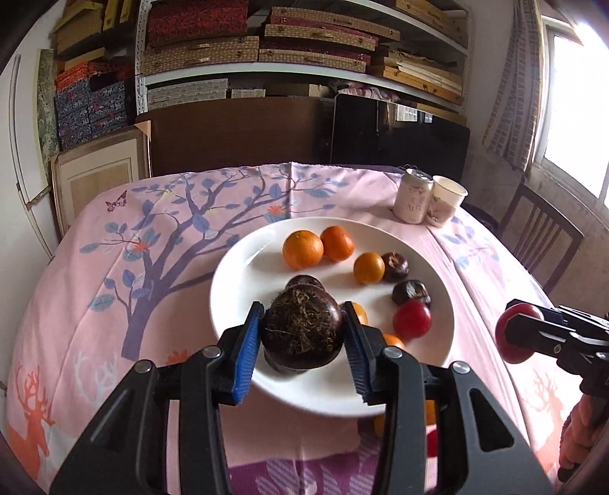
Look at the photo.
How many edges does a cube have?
12 edges
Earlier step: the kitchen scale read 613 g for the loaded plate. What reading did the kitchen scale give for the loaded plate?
613 g
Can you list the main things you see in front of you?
Plate, round produce, tablecloth, cups, chair, shelves, boxes, grippers
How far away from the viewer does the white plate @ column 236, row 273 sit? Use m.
Roughly 0.245 metres.
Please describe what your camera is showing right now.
A gripper holds a dark round object above a white plate of fruit and vegetables on a pink patterned tablecloth, with cups, a chair and shelves of boxes behind.
